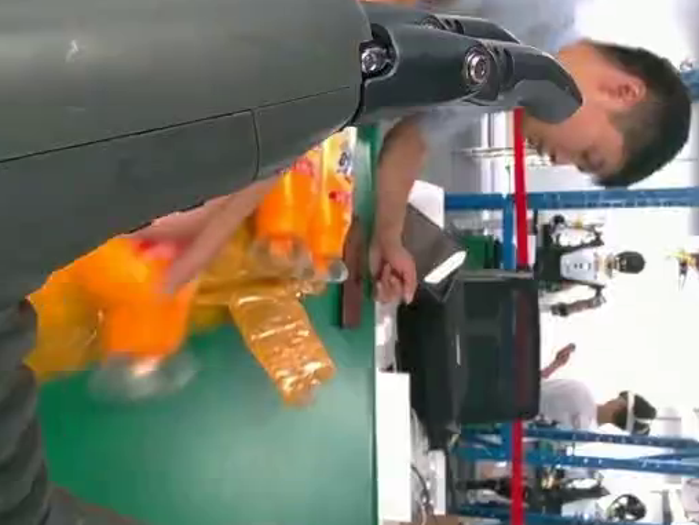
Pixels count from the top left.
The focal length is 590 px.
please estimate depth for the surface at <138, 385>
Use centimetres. 50 cm.
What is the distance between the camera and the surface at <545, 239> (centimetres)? 378 cm.
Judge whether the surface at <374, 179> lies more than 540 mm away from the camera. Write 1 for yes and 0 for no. 1
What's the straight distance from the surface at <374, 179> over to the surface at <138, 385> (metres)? 0.60 m.
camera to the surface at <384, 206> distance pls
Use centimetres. 97 cm.
